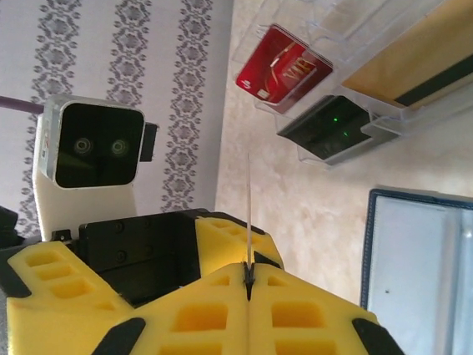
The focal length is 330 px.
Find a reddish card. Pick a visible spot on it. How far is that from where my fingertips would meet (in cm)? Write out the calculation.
Where the fingertips would meet: at (250, 282), depth ≈ 9.3 cm
Reddish card: at (283, 70), depth ≈ 26.2 cm
Ahead = object depth − fingertip depth = 26.2 − 9.3 = 16.9 cm
Right of the fingertips ≈ 2.7 cm
Down from the fingertips ≈ -10.5 cm
Total distance = √(ahead² + right² + down²) = √(16.9² + 2.7² + (-10.5)²) = 20.1 cm
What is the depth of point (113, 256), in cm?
16.4
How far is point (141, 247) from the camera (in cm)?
17.5
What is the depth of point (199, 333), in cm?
5.8
